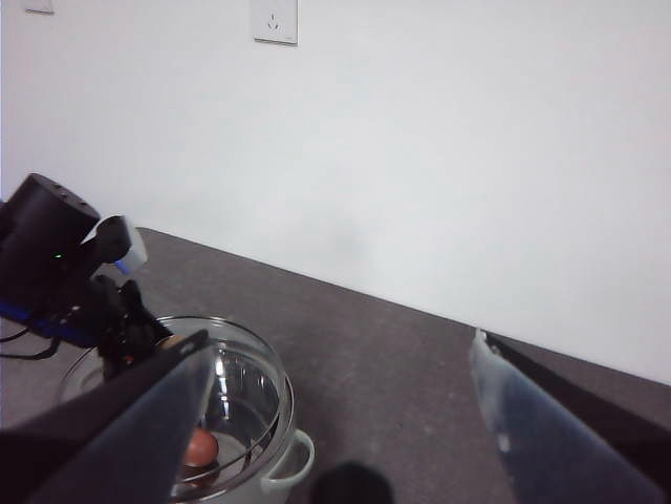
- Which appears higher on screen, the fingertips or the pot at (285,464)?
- In the shot, the fingertips appear higher than the pot at (285,464).
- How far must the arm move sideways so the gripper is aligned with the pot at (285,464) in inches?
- 2.4 inches to the left, approximately.
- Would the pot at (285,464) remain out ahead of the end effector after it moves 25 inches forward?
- No.
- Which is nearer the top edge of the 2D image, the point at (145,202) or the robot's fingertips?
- The point at (145,202) is closer to the top edge than the robot's fingertips.
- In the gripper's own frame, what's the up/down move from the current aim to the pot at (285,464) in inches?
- Around 12.8 inches down, I think.
